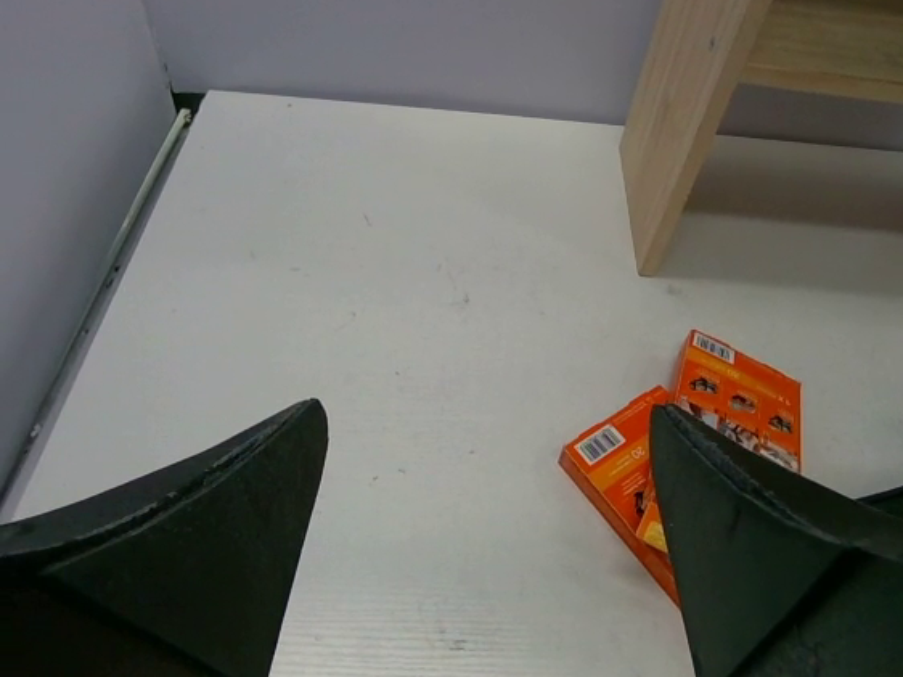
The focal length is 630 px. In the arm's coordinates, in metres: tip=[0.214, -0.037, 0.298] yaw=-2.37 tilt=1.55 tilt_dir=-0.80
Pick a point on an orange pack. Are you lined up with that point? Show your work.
Orange pack: pixel (604, 460)
Where the gripper would land, going straight down: (446, 666)
Offset right in the picture ≈ 0.100 m
Offset up in the picture ≈ 0.130 m
Picture right, in the arm's axes = (cos(yaw), sin(yaw)) = (cos(-2.37), sin(-2.37)) = (-0.717, -0.697)
Picture up, in the arm's axes = (-sin(yaw), cos(yaw)) = (0.697, -0.717)
Move = offset right × picture right + offset up × picture up = 0.100 × (-0.717, -0.697) + 0.130 × (0.697, -0.717) = (0.019, -0.163) m
Target = tip + move = (0.214, -0.037) + (0.019, -0.163) = (0.233, -0.200) m
Length of the move = √(0.019² + (-0.163)²) = 0.164 m
Lined up (within 0.02 m)? 0.164 ≥ 0.02, so no
